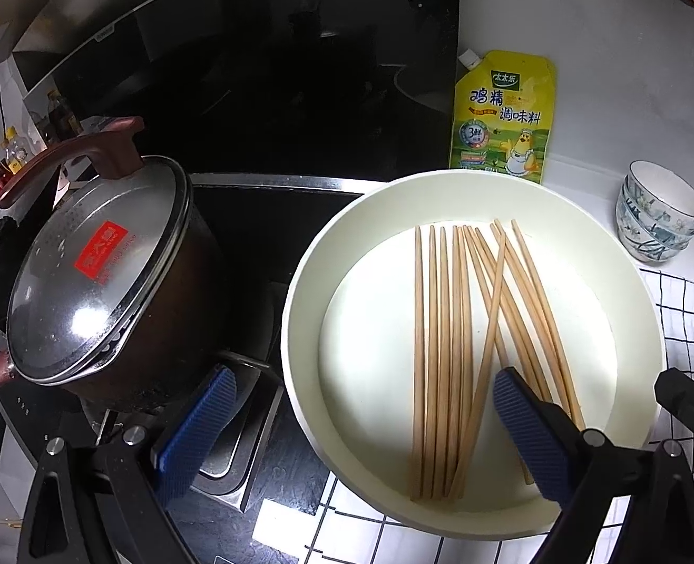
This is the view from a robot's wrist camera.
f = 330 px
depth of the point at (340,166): 37.0 cm.
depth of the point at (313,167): 38.3 cm.
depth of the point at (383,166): 35.2 cm.
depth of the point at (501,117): 31.1 cm.
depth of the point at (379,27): 22.3 cm.
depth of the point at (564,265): 26.4 cm.
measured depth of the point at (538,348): 22.5 cm.
